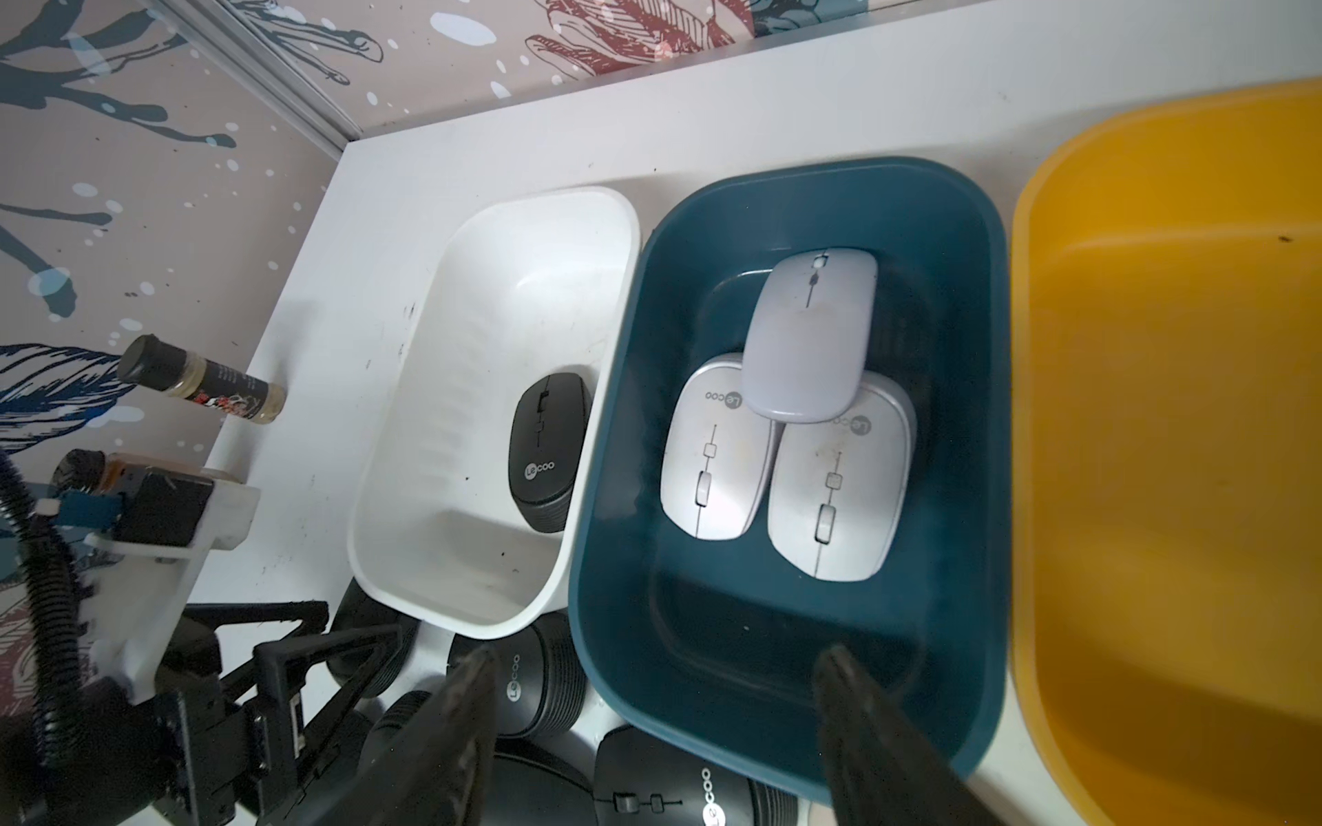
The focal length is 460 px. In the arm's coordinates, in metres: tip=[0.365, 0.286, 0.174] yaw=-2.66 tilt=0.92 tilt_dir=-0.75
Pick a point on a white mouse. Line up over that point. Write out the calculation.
White mouse: at (842, 460)
Where the gripper would land: (788, 638)
Error right in the picture ≈ 0.036 m
Error up in the picture ≈ 0.073 m
Picture right, in the arm's axes = (cos(yaw), sin(yaw)) = (cos(-2.66), sin(-2.66)) = (-0.886, -0.463)
Picture up, in the arm's axes = (-sin(yaw), cos(yaw)) = (0.463, -0.886)
Move = error right · picture right + error up · picture up = 0.036 · (-0.886, -0.463) + 0.073 · (0.463, -0.886) = (0.002, -0.081) m
New position = tip + move = (0.365, 0.286) + (0.002, -0.081) = (0.367, 0.205) m
Length of the move = √(0.002² + (-0.081)²) = 0.081 m
Lined up before the move (within 0.02 m)? 0.081 ≥ 0.02, so no
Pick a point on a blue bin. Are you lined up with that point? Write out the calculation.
Blue bin: at (704, 626)
Where the gripper would land: (788, 638)
Error right in the picture ≈ -0.042 m
Error up in the picture ≈ 0.004 m
Picture right, in the arm's axes = (cos(yaw), sin(yaw)) = (cos(-2.66), sin(-2.66)) = (-0.886, -0.463)
Picture up, in the arm's axes = (-sin(yaw), cos(yaw)) = (0.463, -0.886)
Move = error right · picture right + error up · picture up = -0.042 · (-0.886, -0.463) + 0.004 · (0.463, -0.886) = (0.039, 0.016) m
New position = tip + move = (0.365, 0.286) + (0.039, 0.016) = (0.404, 0.302) m
Length of the move = √(0.039² + 0.016²) = 0.042 m
Lined up (within 0.02 m)? 0.042 ≥ 0.02, so no
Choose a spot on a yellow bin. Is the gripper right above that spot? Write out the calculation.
Yellow bin: at (1168, 219)
Where the gripper would land: (788, 638)
Error right in the picture ≈ 0.186 m
Error up in the picture ≈ 0.166 m
Picture right, in the arm's axes = (cos(yaw), sin(yaw)) = (cos(-2.66), sin(-2.66)) = (-0.886, -0.463)
Picture up, in the arm's axes = (-sin(yaw), cos(yaw)) = (0.463, -0.886)
Move = error right · picture right + error up · picture up = 0.186 · (-0.886, -0.463) + 0.166 · (0.463, -0.886) = (-0.088, -0.233) m
New position = tip + move = (0.365, 0.286) + (-0.088, -0.233) = (0.277, 0.053) m
Length of the move = √((-0.088)² + (-0.233)²) = 0.249 m
Lined up (within 0.02 m)? 0.249 ≥ 0.02, so no
